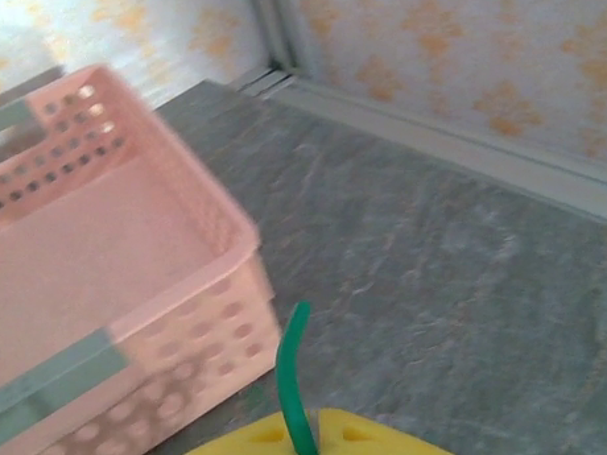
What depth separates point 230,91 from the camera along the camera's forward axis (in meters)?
0.509

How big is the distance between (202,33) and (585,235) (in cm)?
41.8

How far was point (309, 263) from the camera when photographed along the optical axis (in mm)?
300

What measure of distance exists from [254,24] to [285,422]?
0.542 m

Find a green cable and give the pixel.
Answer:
(290, 369)

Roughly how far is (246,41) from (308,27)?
7.1 cm

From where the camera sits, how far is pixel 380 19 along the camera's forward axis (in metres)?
0.457

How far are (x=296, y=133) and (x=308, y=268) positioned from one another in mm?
152

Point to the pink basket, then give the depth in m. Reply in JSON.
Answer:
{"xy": [46, 257], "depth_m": 0.371}

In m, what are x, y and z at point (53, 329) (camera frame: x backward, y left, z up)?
(-0.313, 0.151, -0.062)

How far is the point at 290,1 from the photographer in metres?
0.532

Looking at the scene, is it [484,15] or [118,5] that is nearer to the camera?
[484,15]

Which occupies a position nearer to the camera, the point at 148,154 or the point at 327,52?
the point at 148,154

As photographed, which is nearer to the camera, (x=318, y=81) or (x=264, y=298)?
(x=264, y=298)

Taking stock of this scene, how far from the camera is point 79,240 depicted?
0.376 metres

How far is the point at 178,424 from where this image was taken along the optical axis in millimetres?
233

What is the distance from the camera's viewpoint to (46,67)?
0.453 m

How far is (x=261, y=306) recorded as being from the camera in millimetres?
221

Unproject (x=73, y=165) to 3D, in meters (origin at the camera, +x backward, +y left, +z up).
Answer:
(-0.427, 0.189, 0.051)
